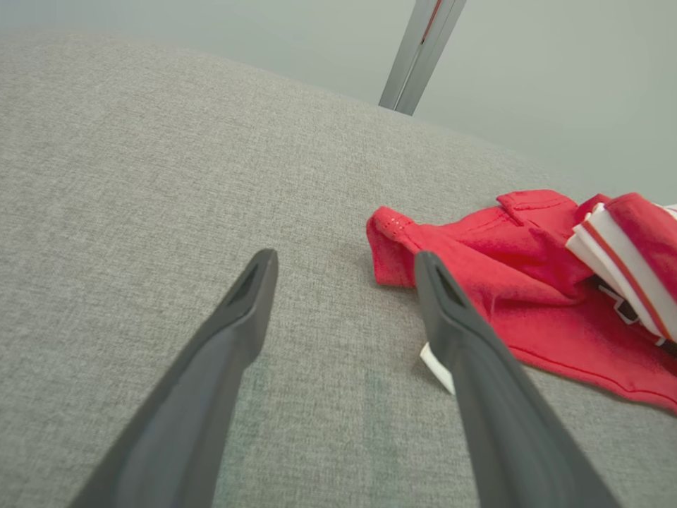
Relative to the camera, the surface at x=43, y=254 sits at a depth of 139 mm.
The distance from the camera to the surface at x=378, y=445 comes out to 131 mm.
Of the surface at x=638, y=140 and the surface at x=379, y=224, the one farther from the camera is the surface at x=638, y=140.
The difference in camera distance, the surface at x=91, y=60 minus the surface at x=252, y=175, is 50 mm.
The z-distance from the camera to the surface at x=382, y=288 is 177 mm.
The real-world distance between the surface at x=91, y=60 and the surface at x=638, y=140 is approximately 908 mm.
